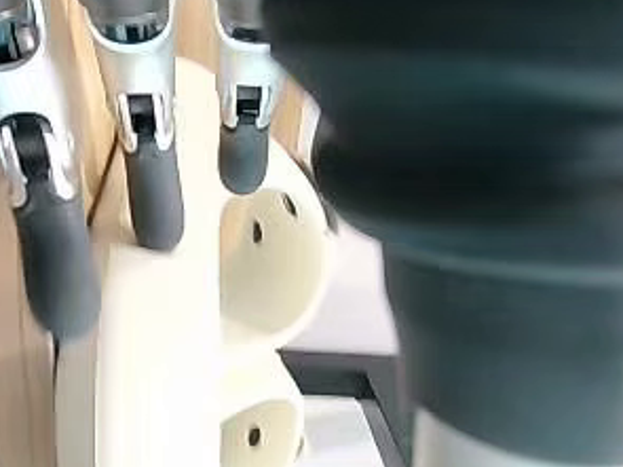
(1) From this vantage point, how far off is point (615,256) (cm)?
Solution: 5.3 centimeters
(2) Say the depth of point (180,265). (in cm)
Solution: 14.5 centimeters
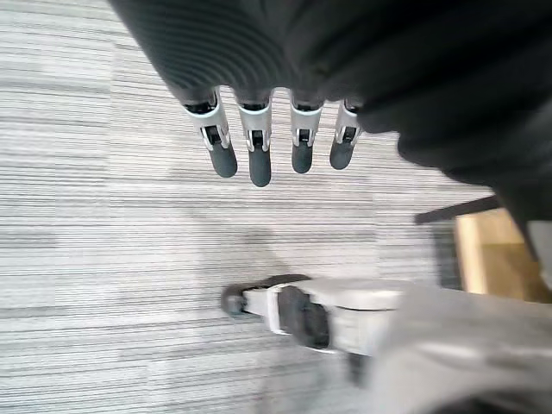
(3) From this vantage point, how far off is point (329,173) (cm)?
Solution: 59.9 centimeters
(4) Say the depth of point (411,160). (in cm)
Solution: 7.6 centimeters
